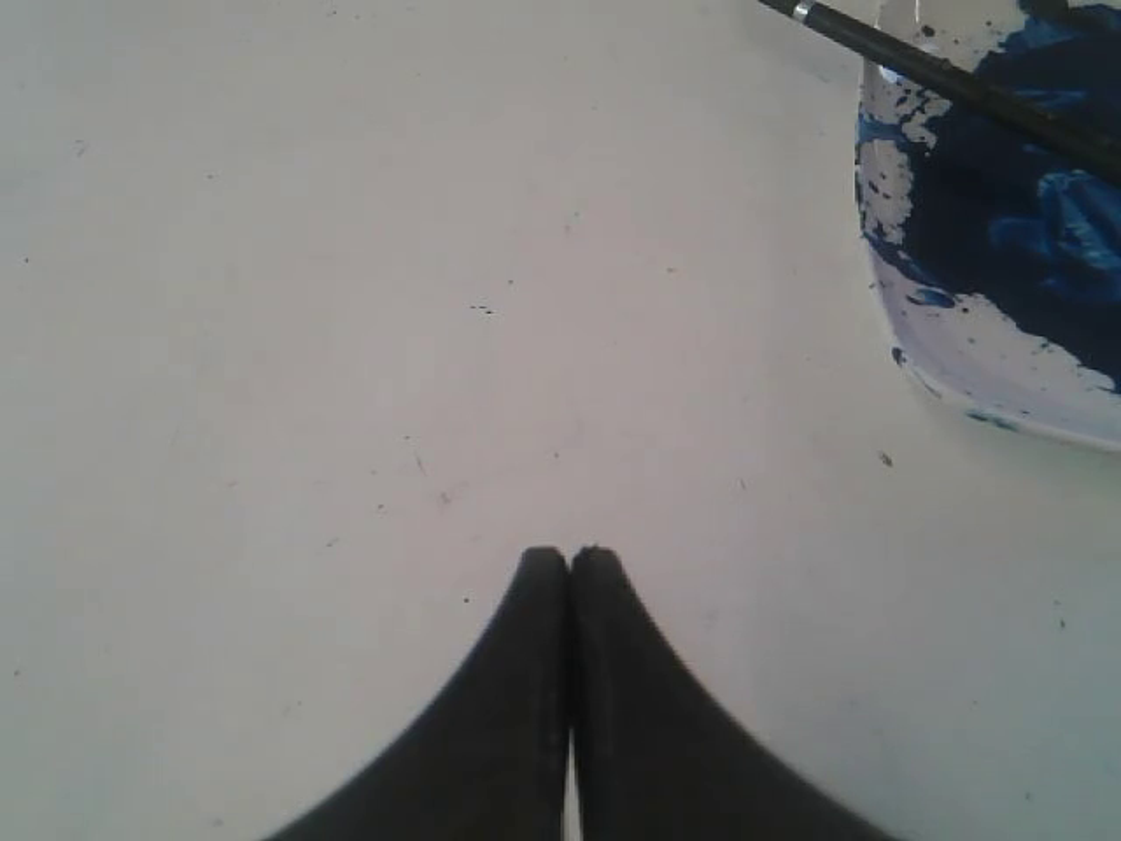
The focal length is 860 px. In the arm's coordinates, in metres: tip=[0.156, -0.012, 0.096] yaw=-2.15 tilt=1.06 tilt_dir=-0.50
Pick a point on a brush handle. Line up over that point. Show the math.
Brush handle: pixel (1092, 149)
Spot straight below the gripper: (626, 812)
Error right in the image ≈ 0.165 m
Error up in the image ≈ 0.190 m
Image right, in the arm's axes = (cos(yaw), sin(yaw)) = (cos(-2.15), sin(-2.15)) = (-0.547, -0.837)
Image up, in the arm's axes = (-sin(yaw), cos(yaw)) = (0.837, -0.547)
Move = error right * image right + error up * image up = 0.165 * (-0.547, -0.837) + 0.190 * (0.837, -0.547) = (0.069, -0.242) m
New position = tip + move = (0.156, -0.012) + (0.069, -0.242) = (0.225, -0.254) m
Distance to move = sqrt(0.069^2 + (-0.242)^2) = 0.252 m
Lined up before moving (within 0.02 m)? 0.252 >= 0.02, so no
